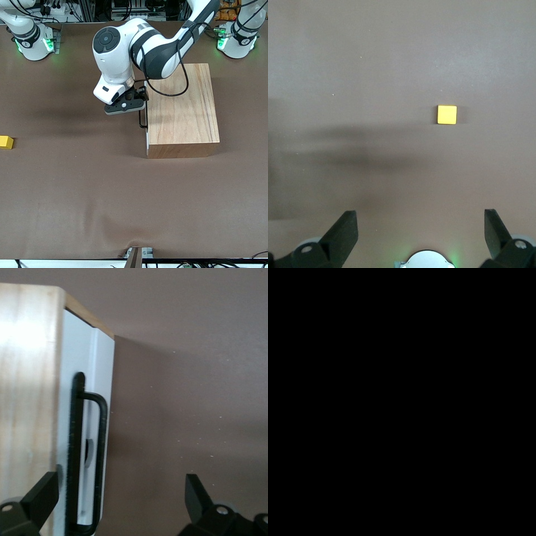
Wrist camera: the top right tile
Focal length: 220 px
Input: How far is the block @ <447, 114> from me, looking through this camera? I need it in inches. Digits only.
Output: 24.0
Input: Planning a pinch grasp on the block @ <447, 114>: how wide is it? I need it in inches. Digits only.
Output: 2.2
